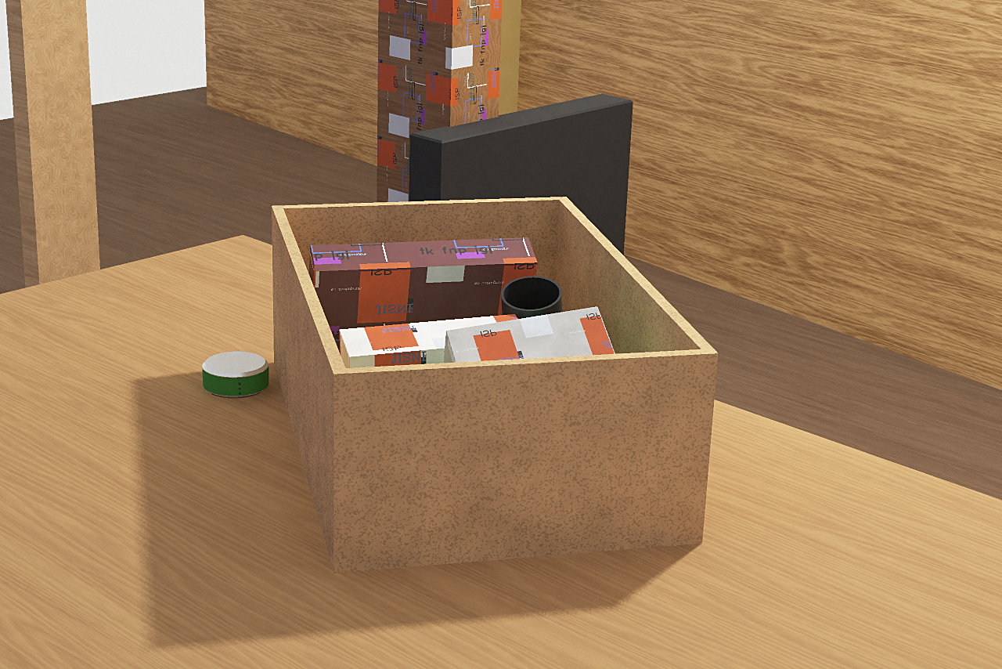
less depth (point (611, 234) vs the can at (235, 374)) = the can at (235, 374)
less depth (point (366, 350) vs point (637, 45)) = point (366, 350)
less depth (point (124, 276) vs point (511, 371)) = point (511, 371)
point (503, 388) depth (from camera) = 1.69 m
